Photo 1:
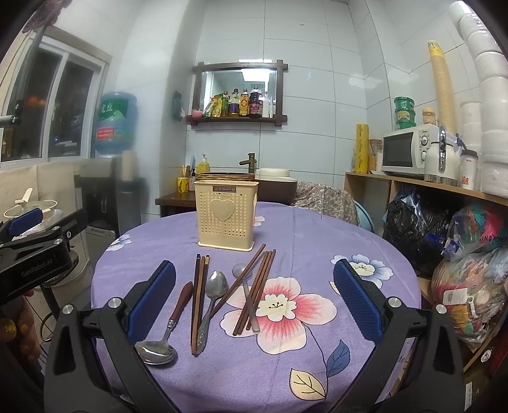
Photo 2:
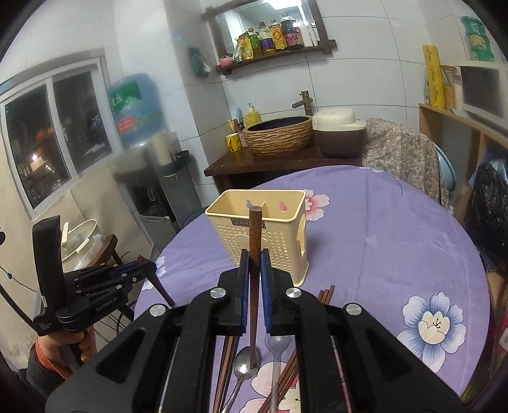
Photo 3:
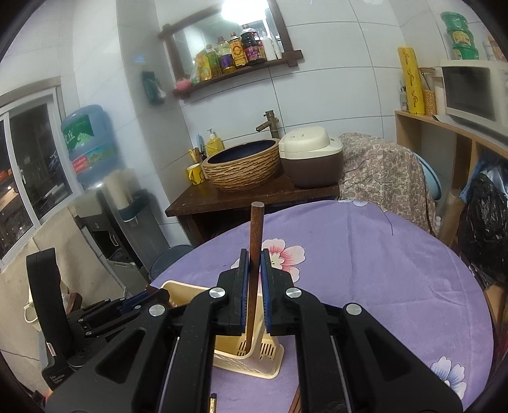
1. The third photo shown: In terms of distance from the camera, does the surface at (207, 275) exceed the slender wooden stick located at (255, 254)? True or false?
true
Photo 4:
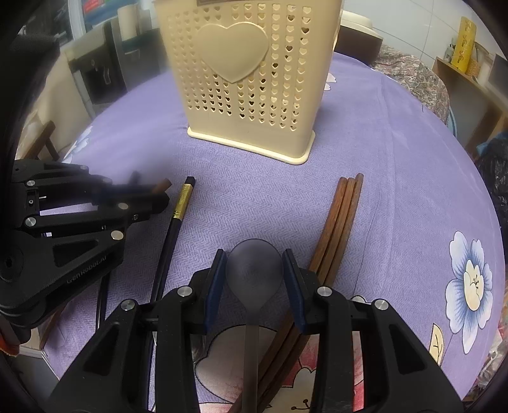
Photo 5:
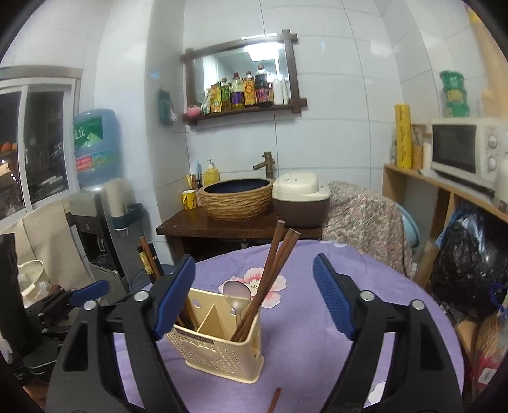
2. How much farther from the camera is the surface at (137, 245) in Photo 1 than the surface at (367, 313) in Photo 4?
0.345 meters
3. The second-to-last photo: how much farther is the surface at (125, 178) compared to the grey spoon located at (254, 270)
0.048 meters
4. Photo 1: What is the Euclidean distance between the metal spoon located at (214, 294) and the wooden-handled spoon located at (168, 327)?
0.091 meters
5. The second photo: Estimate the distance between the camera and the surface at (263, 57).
0.903 meters
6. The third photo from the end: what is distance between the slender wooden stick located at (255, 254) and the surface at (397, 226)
0.425 meters
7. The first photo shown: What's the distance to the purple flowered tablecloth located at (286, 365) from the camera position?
0.153 meters
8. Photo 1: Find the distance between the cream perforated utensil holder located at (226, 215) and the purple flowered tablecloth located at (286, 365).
0.325 meters
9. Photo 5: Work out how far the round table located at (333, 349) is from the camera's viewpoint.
0.253 meters
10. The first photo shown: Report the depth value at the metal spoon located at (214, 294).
0.268 meters
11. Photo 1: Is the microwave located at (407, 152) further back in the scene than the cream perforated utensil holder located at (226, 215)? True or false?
true
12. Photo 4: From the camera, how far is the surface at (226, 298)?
0.112 meters
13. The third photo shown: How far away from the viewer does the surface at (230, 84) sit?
0.944 meters
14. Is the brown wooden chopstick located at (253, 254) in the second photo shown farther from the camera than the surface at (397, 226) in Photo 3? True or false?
false
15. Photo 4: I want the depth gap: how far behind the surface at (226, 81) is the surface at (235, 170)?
0.041 meters
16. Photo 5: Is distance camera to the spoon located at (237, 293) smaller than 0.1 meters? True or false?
false
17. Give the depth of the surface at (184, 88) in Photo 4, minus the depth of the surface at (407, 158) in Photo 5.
-0.640 meters
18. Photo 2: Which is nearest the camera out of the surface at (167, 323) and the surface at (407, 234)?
the surface at (167, 323)
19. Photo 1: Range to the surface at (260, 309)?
0.249 meters
